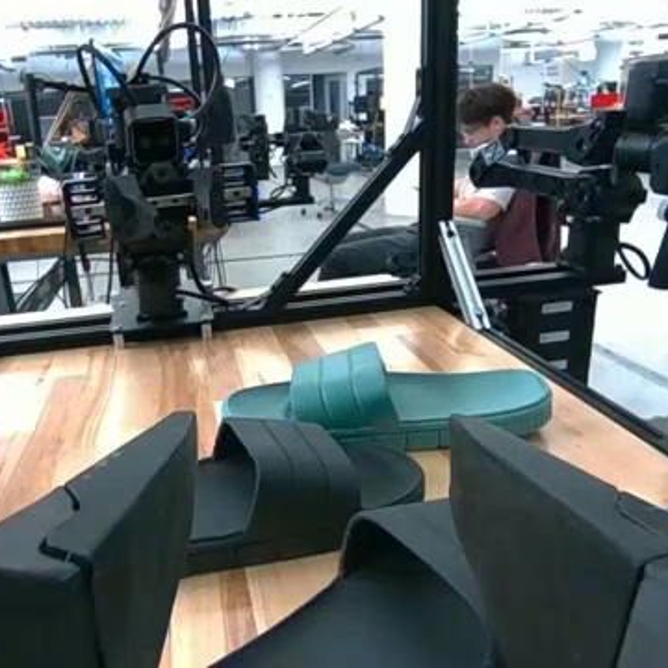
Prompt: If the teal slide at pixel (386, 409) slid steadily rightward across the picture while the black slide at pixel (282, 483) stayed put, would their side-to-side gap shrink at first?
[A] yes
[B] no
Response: B

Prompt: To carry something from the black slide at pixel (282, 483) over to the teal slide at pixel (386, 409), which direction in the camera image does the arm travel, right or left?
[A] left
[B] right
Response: B

